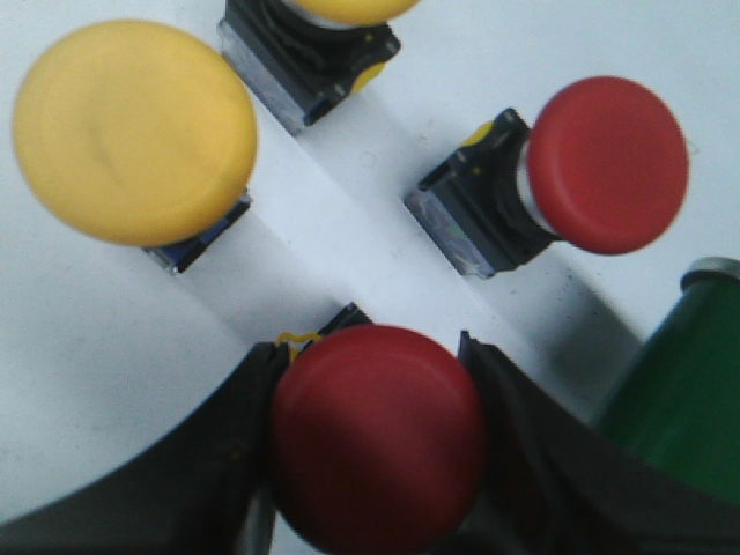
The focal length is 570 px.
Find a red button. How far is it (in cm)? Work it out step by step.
Pixel: (607, 162)
Opposite edges: (593, 77), (623, 252)
Span in the image = sqrt((623 - 593)^2 + (252 - 77)^2) = 178 px
True span ≈ 3.7 cm
Depth = focal length * true span / span in the image = 570 * 3.7 / 178 = 11.8 cm
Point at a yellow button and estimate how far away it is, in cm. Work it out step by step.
Pixel: (134, 126)
Opposite edges: (96, 236), (174, 29)
Span in the image = sqrt((174 - 96)^2 + (236 - 29)^2) = 221 px
True span ≈ 3.8 cm
Depth = focal length * true span / span in the image = 570 * 3.8 / 221 = 9.8 cm
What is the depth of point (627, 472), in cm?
7.5
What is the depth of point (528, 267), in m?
0.198
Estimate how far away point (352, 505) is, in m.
0.094
